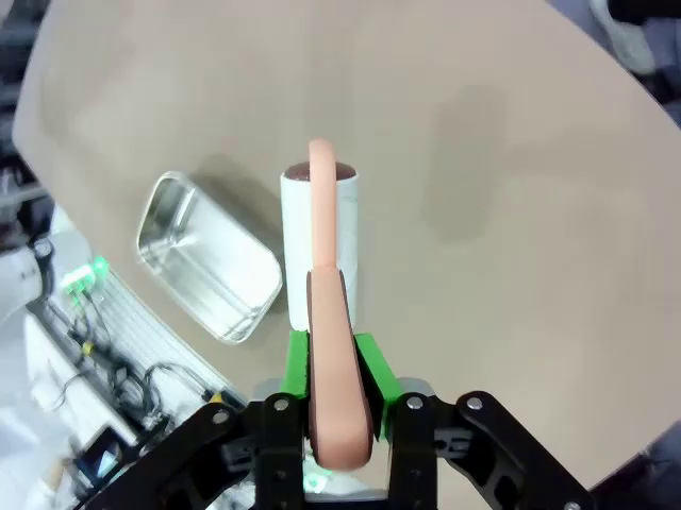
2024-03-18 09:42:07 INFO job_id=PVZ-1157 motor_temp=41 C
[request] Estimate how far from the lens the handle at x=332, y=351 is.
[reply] 0.130 metres.
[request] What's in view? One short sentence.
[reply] A gripper with green pads, a white roll with a peach handle, a metal tray, a table, cables and a shoe are in view.
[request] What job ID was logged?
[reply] The job ID is PVZ-1157.
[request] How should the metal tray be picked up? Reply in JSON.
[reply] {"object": "metal tray", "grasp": "pinch the rim", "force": "gentle", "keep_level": true}
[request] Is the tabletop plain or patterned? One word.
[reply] Plain
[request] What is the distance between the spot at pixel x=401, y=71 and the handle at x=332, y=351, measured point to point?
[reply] 0.299 metres.
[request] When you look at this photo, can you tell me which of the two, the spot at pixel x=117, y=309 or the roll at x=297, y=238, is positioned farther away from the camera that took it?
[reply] The spot at pixel x=117, y=309.
